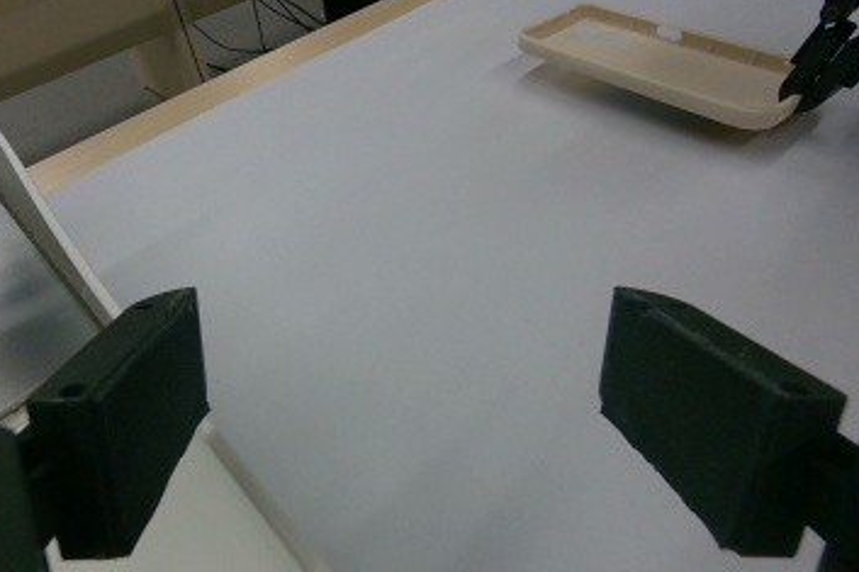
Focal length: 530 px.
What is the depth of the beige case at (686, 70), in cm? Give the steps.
True span ~ 17.7 cm
Edge pixels: (533, 27), (797, 102)
Span in pixels = sqrt((797 - 533)**2 + (102 - 27)**2) = 274 px
Distance from the camera = focal length * true span / span in pixels = 530 * 17.7 / 274 = 34.2 cm
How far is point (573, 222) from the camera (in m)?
0.272
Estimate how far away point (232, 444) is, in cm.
20.7
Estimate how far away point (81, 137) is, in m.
1.893
